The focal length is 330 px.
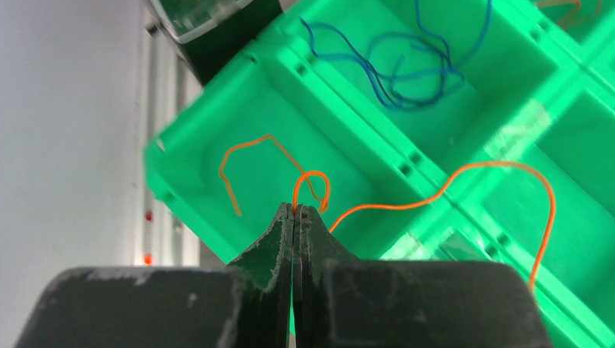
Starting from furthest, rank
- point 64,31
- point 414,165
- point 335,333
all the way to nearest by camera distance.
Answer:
point 64,31 → point 414,165 → point 335,333

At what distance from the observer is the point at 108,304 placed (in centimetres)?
3.1

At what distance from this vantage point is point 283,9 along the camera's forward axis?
0.291m

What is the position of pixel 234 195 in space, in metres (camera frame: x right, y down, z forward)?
(-0.060, 0.018, 0.274)

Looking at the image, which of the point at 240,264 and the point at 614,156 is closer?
the point at 240,264

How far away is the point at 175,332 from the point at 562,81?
25.6 centimetres

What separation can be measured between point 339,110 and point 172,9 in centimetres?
12.1

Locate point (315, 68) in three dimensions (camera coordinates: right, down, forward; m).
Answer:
(0.005, -0.065, 0.205)

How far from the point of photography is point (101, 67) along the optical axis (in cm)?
27.2

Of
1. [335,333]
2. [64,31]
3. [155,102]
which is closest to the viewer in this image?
[335,333]

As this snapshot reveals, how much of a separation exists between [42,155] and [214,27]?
0.140 m

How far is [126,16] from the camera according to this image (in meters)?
0.307

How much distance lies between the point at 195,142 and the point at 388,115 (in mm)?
158

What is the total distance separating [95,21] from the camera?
10.30 inches

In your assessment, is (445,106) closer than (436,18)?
No

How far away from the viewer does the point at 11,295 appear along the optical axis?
189 mm

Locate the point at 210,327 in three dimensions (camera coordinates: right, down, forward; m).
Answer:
(-0.009, 0.014, 0.030)

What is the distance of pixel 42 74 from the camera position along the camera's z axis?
210 millimetres

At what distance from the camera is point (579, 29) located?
223mm

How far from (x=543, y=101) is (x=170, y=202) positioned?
237mm

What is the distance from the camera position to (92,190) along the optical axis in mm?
262

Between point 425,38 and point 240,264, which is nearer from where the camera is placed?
point 240,264

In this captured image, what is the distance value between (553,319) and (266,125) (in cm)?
23.4
